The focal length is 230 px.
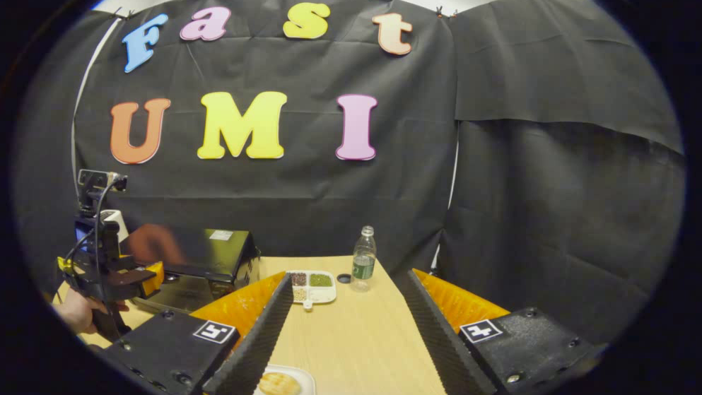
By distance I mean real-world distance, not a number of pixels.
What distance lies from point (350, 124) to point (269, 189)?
44.1 cm

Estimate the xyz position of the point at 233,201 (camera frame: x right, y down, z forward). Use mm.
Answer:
(-468, 24, 819)

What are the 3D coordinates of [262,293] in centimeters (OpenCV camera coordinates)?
(-5.2, 6.6, 11.6)

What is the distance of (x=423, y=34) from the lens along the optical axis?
834mm

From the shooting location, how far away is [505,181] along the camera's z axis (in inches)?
27.48

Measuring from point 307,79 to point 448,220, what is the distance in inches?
37.29

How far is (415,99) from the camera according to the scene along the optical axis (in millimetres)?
901

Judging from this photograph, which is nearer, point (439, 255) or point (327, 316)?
point (327, 316)

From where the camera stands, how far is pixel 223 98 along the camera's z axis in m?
0.726

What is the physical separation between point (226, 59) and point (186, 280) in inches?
36.99

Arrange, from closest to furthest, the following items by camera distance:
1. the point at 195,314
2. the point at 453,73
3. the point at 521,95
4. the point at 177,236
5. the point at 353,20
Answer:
the point at 195,314
the point at 177,236
the point at 521,95
the point at 353,20
the point at 453,73

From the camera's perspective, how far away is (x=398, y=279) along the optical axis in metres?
1.041

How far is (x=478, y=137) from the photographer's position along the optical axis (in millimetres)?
817

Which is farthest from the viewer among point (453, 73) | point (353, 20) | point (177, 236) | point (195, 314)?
point (453, 73)

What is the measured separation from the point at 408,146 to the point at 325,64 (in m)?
0.544

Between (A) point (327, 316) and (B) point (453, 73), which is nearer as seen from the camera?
(A) point (327, 316)

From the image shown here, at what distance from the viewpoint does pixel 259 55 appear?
713mm

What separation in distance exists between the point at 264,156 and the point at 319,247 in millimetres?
479

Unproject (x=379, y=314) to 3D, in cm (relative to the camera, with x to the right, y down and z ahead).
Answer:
(7.5, 34.1, 50.7)

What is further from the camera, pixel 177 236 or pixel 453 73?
pixel 453 73

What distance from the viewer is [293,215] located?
34.78 inches

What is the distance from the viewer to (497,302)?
65.7 centimetres

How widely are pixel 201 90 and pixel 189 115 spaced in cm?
12.8
